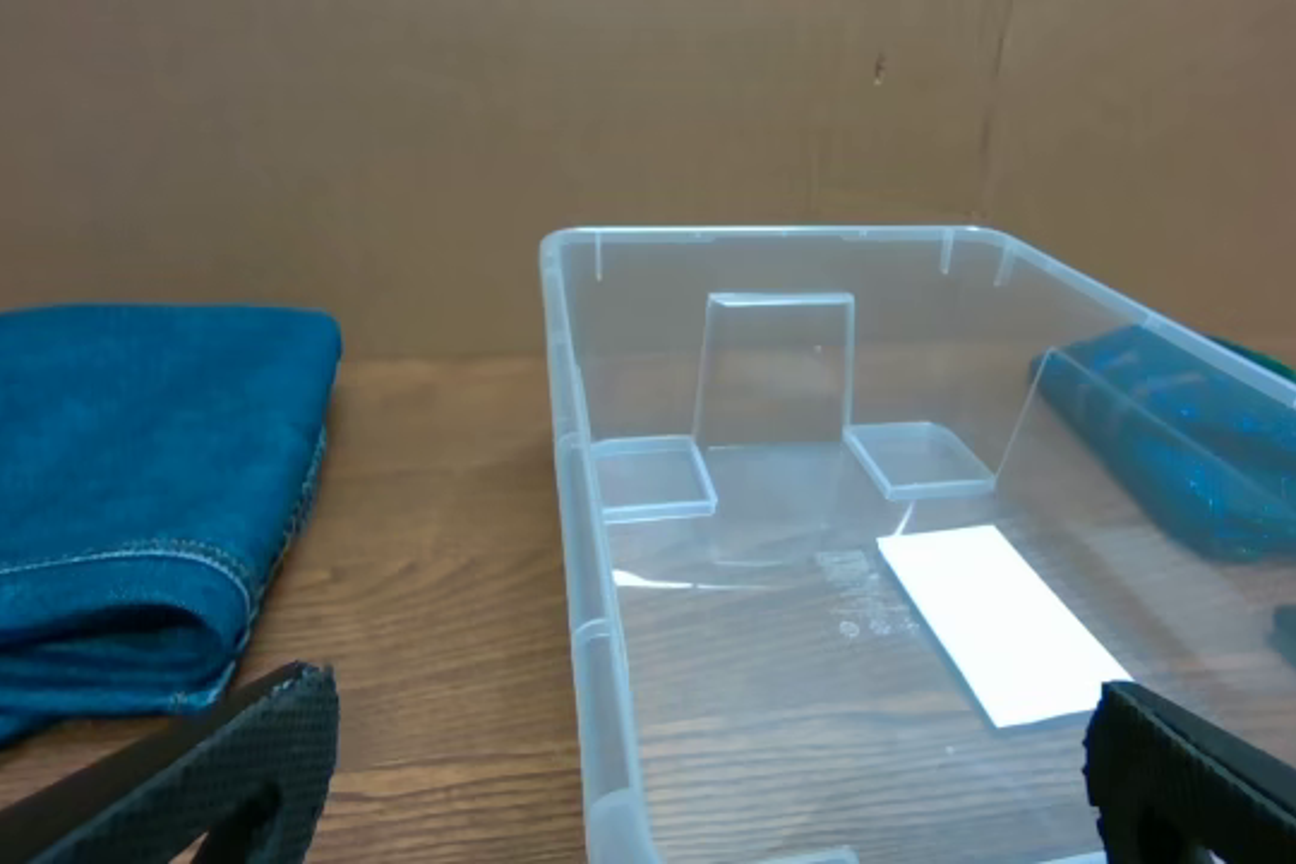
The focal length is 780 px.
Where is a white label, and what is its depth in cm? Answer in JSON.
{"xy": [1033, 663], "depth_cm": 34.0}
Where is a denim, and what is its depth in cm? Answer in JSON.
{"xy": [133, 416], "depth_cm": 38.4}
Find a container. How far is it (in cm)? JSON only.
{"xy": [836, 387], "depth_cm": 48.6}
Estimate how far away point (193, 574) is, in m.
0.280
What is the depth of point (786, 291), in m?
0.454
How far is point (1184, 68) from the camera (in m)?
0.620
